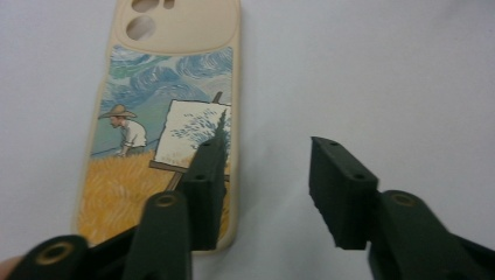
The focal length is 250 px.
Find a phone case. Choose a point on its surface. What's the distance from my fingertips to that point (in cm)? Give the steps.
Where the fingertips would meet: at (269, 156), depth ≈ 11.4 cm
Phone case: at (169, 92), depth ≈ 14.5 cm
Forward = object depth - fingertip depth = 14.5 - 11.4 = 3.1 cm
Right of the fingertips ≈ -5.4 cm
Down from the fingertips ≈ -3.5 cm
Distance = sqrt(forward^2 + right^2 + down^2) = sqrt(3.1^2 + (-5.4)^2 + (-3.5)^2) = 7.1 cm
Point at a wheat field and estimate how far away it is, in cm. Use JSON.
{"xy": [123, 182], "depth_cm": 12.7}
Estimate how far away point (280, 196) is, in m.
0.142
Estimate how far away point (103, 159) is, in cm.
13.1
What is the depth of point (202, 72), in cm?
15.0
